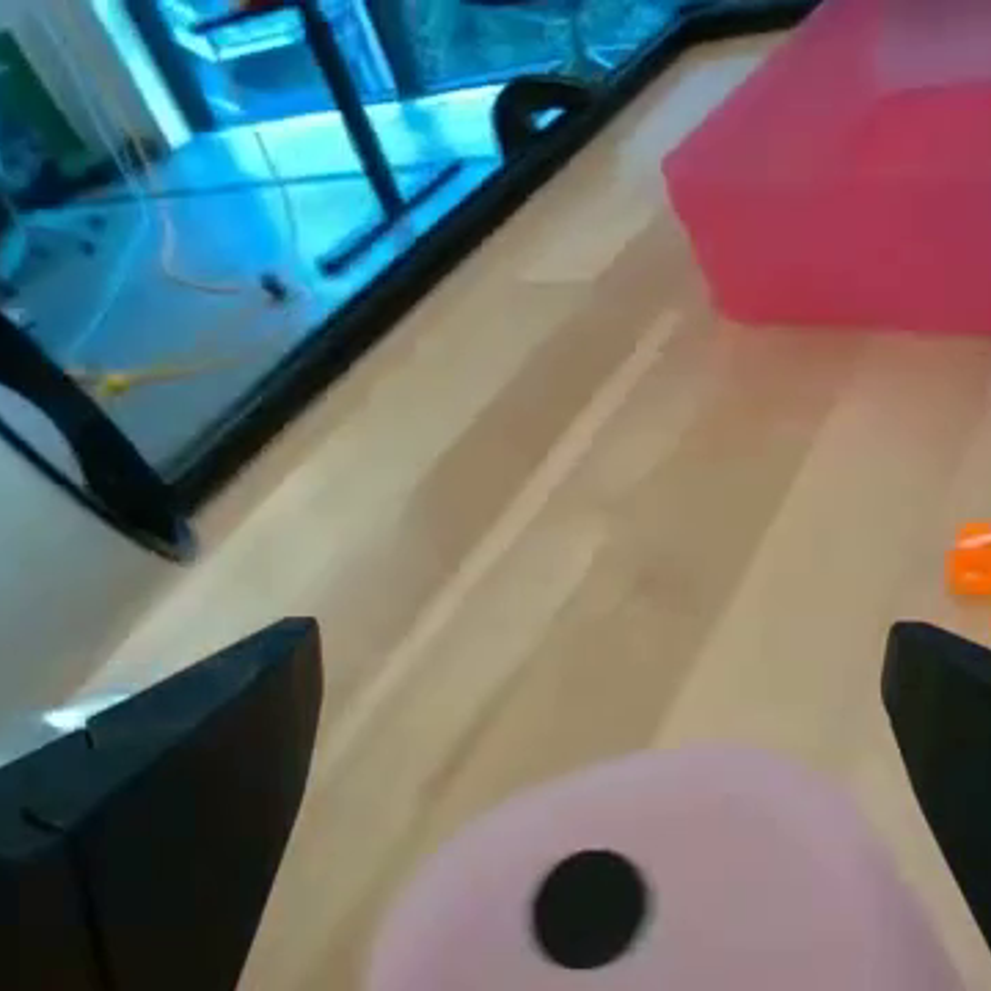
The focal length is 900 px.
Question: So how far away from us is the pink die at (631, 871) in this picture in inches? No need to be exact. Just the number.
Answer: 5

